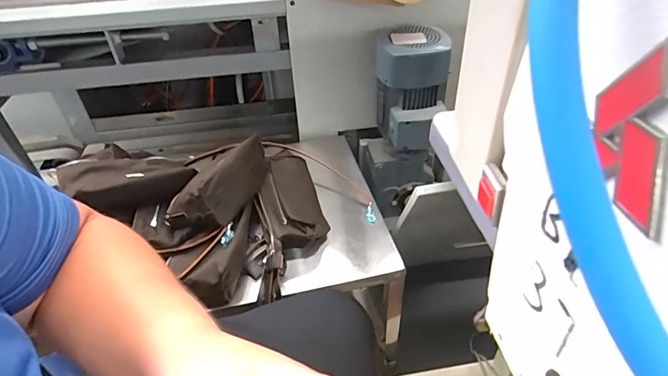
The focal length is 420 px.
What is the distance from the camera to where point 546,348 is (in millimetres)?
148

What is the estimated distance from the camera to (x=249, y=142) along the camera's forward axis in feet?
2.794

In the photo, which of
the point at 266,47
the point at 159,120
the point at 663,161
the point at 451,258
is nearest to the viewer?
the point at 663,161

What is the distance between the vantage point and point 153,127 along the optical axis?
5.103 feet

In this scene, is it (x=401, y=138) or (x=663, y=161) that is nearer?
(x=663, y=161)

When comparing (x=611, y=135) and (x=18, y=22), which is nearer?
(x=611, y=135)

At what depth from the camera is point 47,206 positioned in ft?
1.054

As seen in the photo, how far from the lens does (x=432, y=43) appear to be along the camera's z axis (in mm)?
844

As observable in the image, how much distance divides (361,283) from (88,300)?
20.71 inches

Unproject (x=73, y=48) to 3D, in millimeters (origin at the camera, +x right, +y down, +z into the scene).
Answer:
(-583, -311, 946)

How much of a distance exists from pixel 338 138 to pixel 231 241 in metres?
0.464

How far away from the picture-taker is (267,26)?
967 mm

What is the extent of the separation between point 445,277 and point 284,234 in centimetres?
72.1

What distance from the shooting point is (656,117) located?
86 millimetres

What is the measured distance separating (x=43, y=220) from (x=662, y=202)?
1.197 feet

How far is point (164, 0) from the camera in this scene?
3.019 ft

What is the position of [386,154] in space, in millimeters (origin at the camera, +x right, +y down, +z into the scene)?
(126, -80, 1021)

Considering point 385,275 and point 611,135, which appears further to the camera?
point 385,275

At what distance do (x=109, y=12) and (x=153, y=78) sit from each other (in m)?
0.167

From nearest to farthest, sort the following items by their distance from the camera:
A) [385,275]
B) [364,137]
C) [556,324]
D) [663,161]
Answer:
[663,161] < [556,324] < [385,275] < [364,137]

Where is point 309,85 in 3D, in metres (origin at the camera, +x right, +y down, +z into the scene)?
(-0.063, -0.257, 1.063)

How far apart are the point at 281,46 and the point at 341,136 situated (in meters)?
0.267

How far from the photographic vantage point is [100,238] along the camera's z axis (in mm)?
362
